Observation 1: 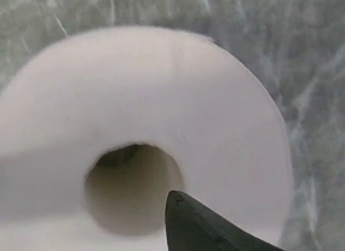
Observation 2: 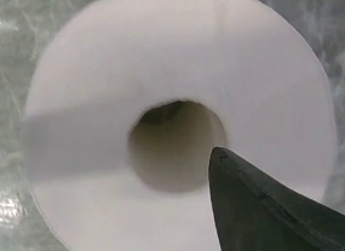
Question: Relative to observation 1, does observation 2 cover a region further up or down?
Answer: Down.

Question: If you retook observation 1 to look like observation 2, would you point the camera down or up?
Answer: Down.

